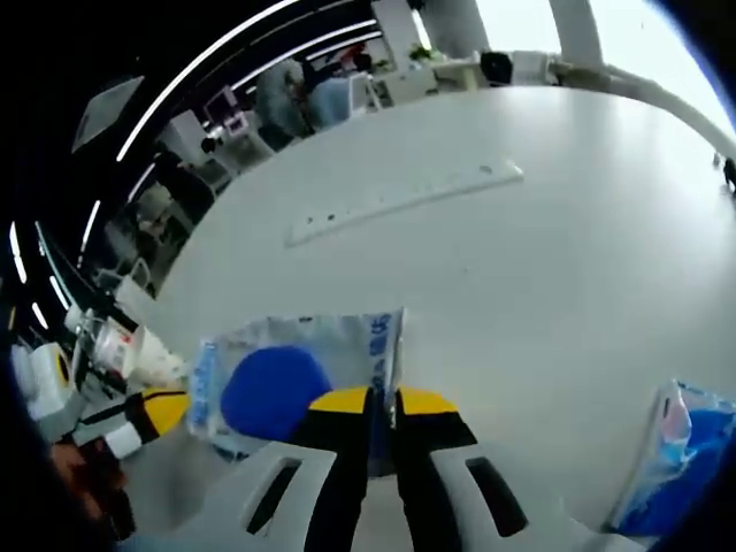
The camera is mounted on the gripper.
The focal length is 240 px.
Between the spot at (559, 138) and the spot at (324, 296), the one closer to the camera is the spot at (324, 296).
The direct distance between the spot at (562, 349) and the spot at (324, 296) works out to 193 mm.
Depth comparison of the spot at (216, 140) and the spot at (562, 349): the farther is the spot at (216, 140).
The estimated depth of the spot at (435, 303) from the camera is 172 mm.
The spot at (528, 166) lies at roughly 236 mm from the camera.
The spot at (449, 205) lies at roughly 234 mm from the camera.
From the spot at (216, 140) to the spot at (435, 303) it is 2958 mm.
